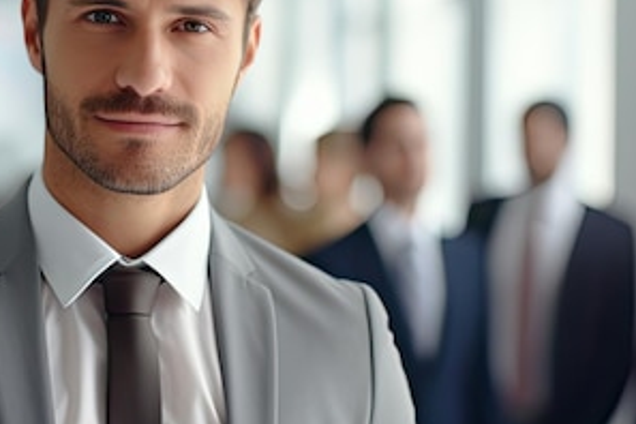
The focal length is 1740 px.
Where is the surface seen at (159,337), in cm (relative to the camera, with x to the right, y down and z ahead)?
(-13, 10, 140)

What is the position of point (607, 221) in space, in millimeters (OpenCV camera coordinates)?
(767, 26, 4683)

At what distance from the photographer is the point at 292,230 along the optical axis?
17.6 feet

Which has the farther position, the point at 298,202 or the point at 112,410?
the point at 298,202

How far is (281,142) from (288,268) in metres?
5.96

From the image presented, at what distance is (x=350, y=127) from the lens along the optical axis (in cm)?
649

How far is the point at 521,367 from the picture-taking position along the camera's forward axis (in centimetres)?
471

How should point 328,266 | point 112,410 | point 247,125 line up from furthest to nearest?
point 247,125, point 328,266, point 112,410

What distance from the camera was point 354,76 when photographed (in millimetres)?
7807

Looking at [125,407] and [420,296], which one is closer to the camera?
[125,407]

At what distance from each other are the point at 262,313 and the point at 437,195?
678 cm

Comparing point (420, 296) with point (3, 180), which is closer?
point (420, 296)

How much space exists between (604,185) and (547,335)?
1853 mm

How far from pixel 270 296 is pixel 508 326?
3374mm

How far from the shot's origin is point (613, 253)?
4635 mm

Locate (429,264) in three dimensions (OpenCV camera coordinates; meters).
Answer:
(0.27, 0.13, 4.20)

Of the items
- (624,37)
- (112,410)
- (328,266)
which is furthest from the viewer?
(624,37)

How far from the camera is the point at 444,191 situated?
807cm

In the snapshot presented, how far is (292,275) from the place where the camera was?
1.47 meters

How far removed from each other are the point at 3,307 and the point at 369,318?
0.31 m

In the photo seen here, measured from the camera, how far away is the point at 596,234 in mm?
4669

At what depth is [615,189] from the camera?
18.1 ft

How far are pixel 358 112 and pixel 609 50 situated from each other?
65.9 inches
